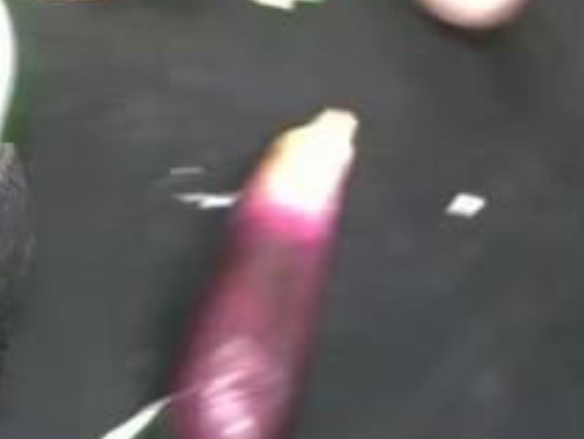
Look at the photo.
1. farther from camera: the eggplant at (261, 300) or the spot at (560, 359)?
spot at (560, 359)
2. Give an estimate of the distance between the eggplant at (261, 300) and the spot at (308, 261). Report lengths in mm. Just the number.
28
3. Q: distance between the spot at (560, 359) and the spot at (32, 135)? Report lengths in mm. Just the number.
254
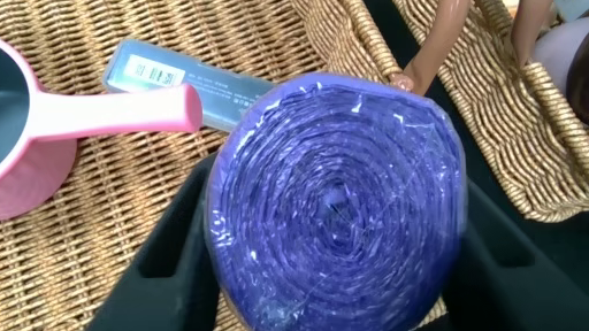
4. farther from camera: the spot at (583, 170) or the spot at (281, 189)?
spot at (583, 170)
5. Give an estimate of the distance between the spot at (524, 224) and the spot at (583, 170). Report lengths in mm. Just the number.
58
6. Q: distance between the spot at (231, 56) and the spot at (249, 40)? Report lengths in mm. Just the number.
17
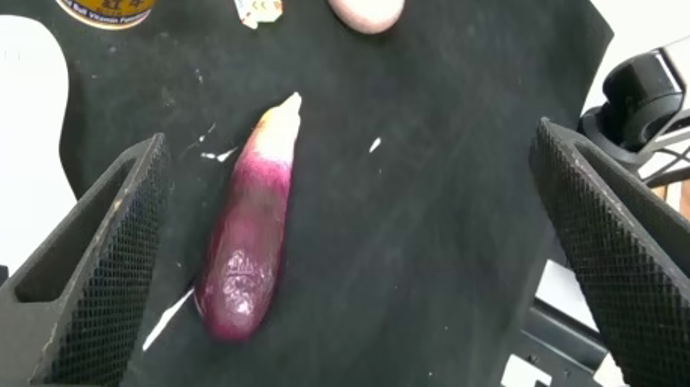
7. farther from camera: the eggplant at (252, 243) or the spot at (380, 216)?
spot at (380, 216)
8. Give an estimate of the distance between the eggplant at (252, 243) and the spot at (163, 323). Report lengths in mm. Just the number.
63
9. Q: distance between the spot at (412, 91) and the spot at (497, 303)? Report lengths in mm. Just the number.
190
